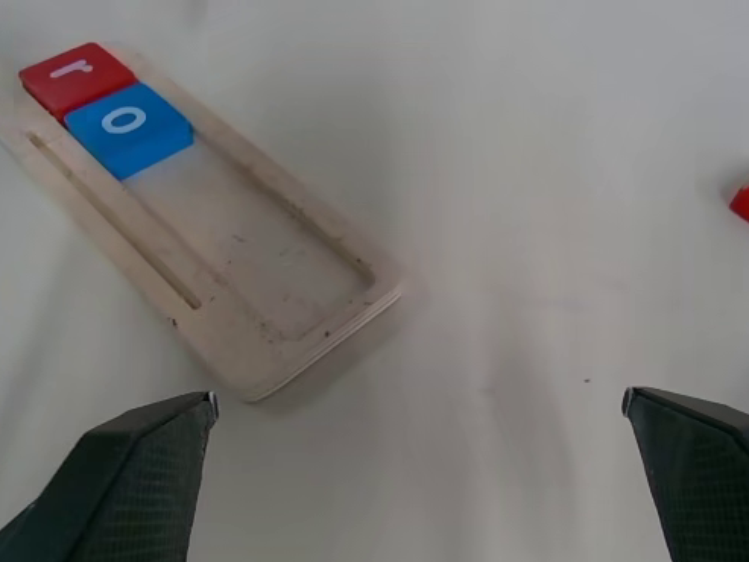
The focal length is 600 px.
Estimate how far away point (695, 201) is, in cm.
19.8
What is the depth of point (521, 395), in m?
0.159
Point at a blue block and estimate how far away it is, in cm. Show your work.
Pixel: (131, 129)
Edge pixels: (88, 150), (173, 108)
Apparent size = sqrt((173 - 88)^2 + (150 - 108)^2) = 95 px
True size: about 3.4 cm
Distance = focal length * true size / apparent size = 600 * 3.4 / 95 = 21.5 cm
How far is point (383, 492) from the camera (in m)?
0.146
